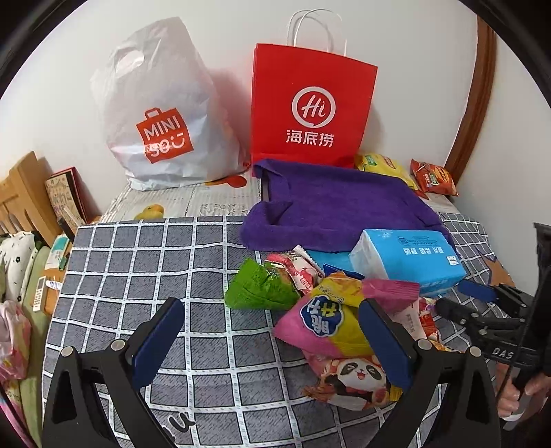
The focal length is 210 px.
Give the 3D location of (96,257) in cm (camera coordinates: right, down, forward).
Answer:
(-24.7, 2.6, 22.4)

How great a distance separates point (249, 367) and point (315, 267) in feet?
0.415

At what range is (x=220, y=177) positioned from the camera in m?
0.398

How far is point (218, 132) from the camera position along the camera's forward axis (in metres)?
0.327

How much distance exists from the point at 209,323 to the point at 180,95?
318 mm

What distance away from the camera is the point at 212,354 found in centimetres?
17.4

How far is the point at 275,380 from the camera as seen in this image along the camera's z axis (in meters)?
0.159

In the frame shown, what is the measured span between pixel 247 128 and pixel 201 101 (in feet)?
0.593

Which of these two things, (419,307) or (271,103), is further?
(271,103)

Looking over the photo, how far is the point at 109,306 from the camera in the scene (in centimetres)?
18.6

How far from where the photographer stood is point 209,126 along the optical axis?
0.304 meters

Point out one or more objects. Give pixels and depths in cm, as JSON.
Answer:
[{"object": "green packet", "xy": [262, 286], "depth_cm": 18.2}, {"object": "grey checked bedcover", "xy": [172, 275], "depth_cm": 23.0}, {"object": "panda packet", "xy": [354, 379], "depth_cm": 11.6}]

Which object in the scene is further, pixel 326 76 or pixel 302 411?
pixel 326 76

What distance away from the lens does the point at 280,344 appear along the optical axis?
188 millimetres

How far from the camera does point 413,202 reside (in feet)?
1.212

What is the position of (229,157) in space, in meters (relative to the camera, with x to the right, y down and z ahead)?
(-0.080, -0.157, 0.381)

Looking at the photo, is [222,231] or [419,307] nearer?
[419,307]

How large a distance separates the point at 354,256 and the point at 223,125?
1.001ft
